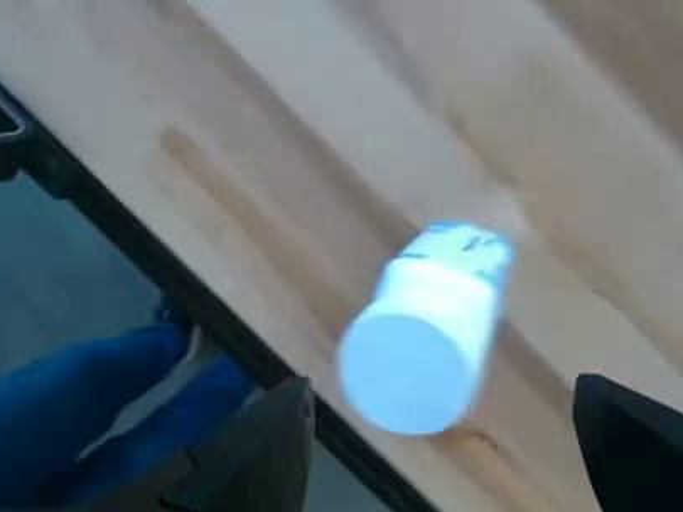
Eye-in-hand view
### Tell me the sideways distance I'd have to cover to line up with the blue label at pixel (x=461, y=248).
1.0 cm to the right

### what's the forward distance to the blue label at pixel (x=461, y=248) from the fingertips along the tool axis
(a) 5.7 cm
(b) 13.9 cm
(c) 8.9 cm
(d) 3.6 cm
(c) 8.9 cm

